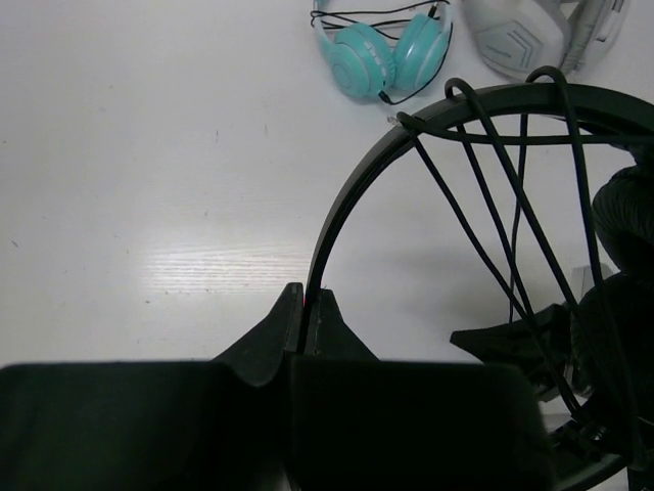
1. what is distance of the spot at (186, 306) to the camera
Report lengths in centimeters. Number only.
50
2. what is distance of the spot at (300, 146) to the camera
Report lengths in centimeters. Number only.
52
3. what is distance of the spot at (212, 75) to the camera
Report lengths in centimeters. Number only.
53
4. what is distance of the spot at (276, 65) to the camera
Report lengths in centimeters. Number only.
53
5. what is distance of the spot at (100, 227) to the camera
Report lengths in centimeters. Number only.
50
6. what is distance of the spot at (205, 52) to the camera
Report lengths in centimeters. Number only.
53
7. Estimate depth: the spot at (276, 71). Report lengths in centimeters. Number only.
53
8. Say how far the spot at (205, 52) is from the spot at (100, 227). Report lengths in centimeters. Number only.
27
